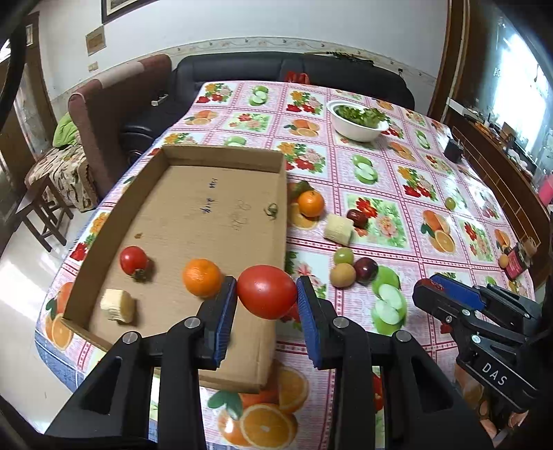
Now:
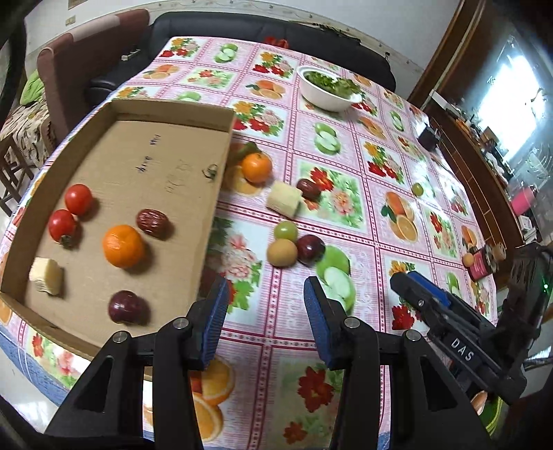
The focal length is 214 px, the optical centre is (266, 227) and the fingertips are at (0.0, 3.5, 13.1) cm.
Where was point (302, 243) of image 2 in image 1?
[359, 265]
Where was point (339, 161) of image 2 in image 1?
[378, 189]
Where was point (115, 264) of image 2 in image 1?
[196, 294]
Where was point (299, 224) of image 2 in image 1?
[353, 250]
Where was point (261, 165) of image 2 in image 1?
[315, 201]
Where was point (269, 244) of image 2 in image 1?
[330, 269]
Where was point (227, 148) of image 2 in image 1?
[285, 189]
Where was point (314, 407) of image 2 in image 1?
[377, 408]
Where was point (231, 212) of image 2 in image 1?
[294, 244]
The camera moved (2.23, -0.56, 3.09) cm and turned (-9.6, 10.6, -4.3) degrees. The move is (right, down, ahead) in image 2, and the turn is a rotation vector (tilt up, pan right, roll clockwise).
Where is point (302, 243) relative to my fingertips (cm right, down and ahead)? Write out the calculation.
In image 1: (359, 265)
Lens distortion: too large to triangulate
Depth: about 19.5 cm
Right of the camera = (x - centre x) * depth / focal length = (302 - 266) * 19.5 / 214 = 3.3 cm
Down from the camera = (y - centre y) * depth / focal length = (243 - 227) * 19.5 / 214 = 1.5 cm
Offset = (right, down, depth) - fingertips = (3.3, 1.5, 19.5) - (0.0, 3.5, 13.1) = (3.3, -2.0, 6.4) cm
Between the fingers? no
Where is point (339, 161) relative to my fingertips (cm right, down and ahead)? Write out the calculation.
In image 1: (378, 189)
Lens distortion: too large to triangulate
Depth: about 30.3 cm
Right of the camera: about 11.2 cm
Down from the camera: about -10.0 cm
Offset = (right, down, depth) - fingertips = (11.2, -10.0, 30.3) - (0.0, 3.5, 13.1) = (11.2, -13.5, 17.2) cm
Between the fingers? no
